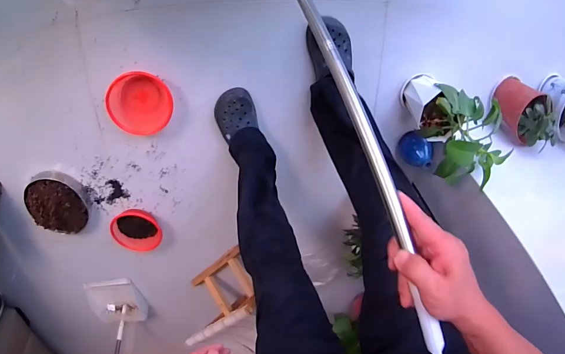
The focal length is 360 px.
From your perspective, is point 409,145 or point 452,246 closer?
point 452,246

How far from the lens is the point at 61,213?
37.45 inches

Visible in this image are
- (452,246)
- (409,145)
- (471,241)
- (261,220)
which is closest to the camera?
(452,246)

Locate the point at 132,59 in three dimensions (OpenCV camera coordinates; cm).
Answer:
(-37.3, -29.0, 81.2)

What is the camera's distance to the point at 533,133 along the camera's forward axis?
0.869 m

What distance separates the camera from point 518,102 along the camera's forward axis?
2.838 ft

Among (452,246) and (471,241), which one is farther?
(471,241)

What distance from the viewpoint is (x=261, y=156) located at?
0.875 metres

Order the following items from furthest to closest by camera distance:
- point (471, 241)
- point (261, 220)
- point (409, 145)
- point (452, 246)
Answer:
point (409, 145)
point (471, 241)
point (261, 220)
point (452, 246)

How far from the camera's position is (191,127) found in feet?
3.104

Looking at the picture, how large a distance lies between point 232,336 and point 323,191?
55.4 centimetres

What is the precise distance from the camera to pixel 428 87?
84.2cm

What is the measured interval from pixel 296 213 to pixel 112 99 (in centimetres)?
65.3

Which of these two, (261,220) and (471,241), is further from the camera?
(471,241)

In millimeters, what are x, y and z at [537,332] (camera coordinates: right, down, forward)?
(591, 365, 620)

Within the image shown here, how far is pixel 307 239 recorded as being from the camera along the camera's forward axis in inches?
47.90

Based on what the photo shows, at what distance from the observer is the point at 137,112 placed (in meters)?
0.863

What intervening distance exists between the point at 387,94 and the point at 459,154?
316mm

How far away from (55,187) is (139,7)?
58.9 cm

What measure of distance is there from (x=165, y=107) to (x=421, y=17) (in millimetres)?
709

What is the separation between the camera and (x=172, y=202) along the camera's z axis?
1098 mm

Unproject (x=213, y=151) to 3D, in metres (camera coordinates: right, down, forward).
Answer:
(-0.193, -0.071, 0.994)

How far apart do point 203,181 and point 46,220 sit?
0.519 m
